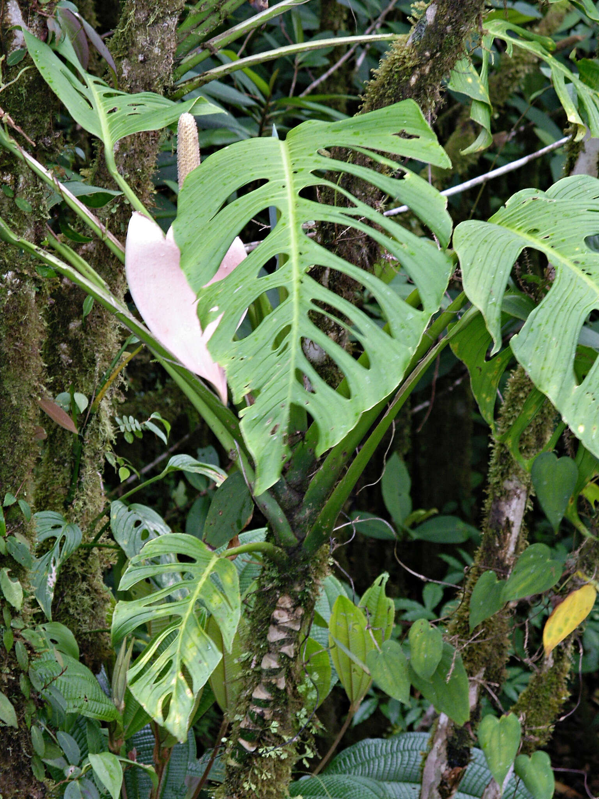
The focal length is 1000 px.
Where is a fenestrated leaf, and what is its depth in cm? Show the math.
Pixel: (297, 282)
Edge pixels: (268, 487), (339, 122)
Apparent span = √((339 − 268)² + (487 − 122)²) = 372 px
True span ≈ 40.0 cm
Depth = focal length × true span ÷ apparent span = 1000 × 40.0 ÷ 372 = 107.5 cm
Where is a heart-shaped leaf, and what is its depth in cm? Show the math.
Pixel: (446, 686)
Edge pixels: (443, 643), (459, 725)
Apparent span = √((459 − 443)² + (725 − 643)²) = 84 px
True span ≈ 11.5 cm
Depth = focal length × true span ÷ apparent span = 1000 × 11.5 ÷ 84 = 136.9 cm
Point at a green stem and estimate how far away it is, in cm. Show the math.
Pixel: (272, 56)
Edge pixels: (171, 94), (393, 34)
Apparent span = √((393 − 171)² + (94 − 34)²) = 230 px
True span ≈ 34.4 cm
Depth = focal length × true span ÷ apparent span = 1000 × 34.4 ÷ 230 = 149.6 cm
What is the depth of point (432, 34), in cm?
129.6
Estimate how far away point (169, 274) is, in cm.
116.9
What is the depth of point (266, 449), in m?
0.981
